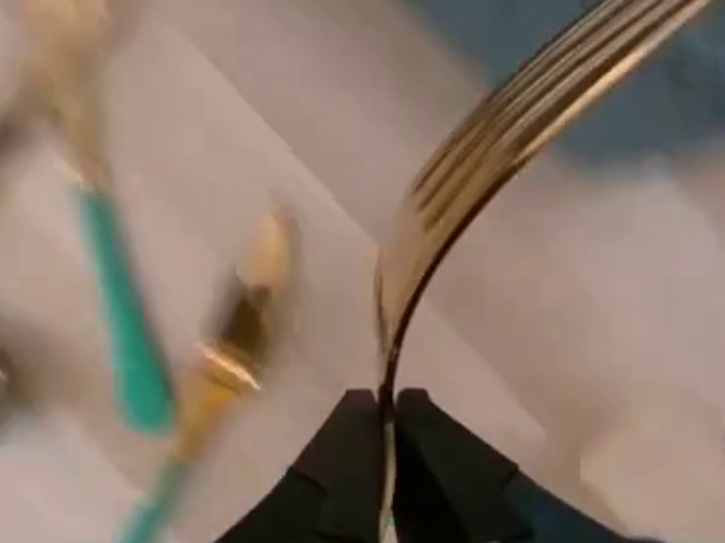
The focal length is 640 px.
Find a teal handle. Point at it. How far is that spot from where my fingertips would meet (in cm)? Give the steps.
Where the fingertips would meet: at (389, 417), depth ≈ 10.9 cm
Teal handle: at (141, 385), depth ≈ 26.5 cm
Ahead = object depth - fingertip depth = 26.5 - 10.9 = 15.6 cm
Right of the fingertips ≈ -8.8 cm
Down from the fingertips ≈ 1.3 cm
Total distance = sqrt(ahead^2 + right^2 + down^2) = sqrt(15.6^2 + (-8.8)^2 + 1.3^2) = 18.0 cm
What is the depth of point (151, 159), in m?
0.256
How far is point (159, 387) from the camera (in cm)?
26.4
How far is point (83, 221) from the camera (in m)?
0.262
